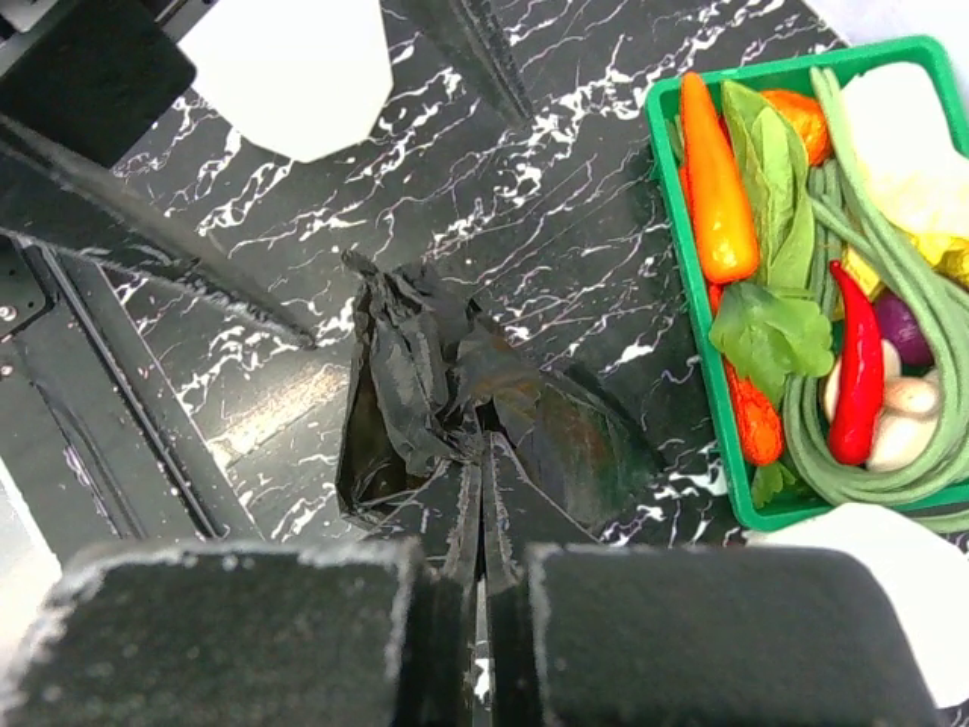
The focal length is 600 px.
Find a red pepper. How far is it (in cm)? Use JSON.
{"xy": [863, 362], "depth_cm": 43.3}
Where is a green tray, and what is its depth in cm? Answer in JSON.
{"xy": [778, 74], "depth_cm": 49.1}
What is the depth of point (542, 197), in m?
0.55
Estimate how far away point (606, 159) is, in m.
0.55
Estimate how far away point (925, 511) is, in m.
0.45
